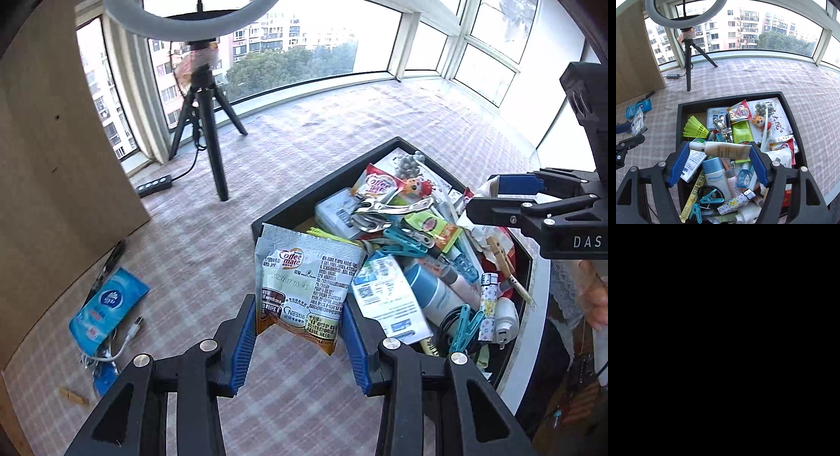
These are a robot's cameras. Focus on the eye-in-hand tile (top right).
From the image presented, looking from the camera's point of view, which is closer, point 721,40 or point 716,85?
point 716,85

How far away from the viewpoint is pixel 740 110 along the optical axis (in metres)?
0.269

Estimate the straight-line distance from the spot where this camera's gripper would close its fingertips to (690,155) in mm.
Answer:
116

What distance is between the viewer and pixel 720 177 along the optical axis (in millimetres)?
181

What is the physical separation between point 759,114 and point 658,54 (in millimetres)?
526

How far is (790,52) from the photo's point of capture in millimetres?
498

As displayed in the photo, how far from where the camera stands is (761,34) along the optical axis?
41.0 centimetres

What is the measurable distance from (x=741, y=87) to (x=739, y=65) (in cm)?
14.1

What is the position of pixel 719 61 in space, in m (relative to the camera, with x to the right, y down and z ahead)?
(-0.036, -0.239, 0.457)

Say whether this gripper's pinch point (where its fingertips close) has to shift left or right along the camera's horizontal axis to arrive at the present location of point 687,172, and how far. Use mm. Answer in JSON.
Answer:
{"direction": "left", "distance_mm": 68}

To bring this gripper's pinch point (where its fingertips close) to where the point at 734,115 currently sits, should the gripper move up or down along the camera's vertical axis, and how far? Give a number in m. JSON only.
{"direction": "up", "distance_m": 0.030}

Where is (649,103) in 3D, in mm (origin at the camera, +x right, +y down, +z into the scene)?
(-311, -39, 340)

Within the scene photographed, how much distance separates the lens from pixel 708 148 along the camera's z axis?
0.104m

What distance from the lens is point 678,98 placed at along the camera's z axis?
349 mm

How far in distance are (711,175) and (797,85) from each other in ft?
1.539

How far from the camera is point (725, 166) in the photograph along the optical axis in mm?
201

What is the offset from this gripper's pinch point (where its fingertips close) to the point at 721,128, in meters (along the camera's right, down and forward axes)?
(-0.004, -0.005, 0.095)

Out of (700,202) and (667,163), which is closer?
(667,163)

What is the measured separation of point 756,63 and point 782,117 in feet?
1.002

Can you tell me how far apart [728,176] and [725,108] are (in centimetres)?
17.9

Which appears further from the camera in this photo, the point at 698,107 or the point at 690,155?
the point at 698,107

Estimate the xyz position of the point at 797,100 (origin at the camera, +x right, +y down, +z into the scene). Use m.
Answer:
(0.269, -0.043, 0.347)

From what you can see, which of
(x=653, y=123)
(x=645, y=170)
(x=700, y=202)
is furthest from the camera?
(x=653, y=123)

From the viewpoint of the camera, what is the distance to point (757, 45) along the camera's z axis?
18.08 inches

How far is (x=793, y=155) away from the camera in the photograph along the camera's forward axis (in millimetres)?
188

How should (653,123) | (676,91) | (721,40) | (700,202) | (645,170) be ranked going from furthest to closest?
(721,40), (676,91), (653,123), (700,202), (645,170)

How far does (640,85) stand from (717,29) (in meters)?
0.424
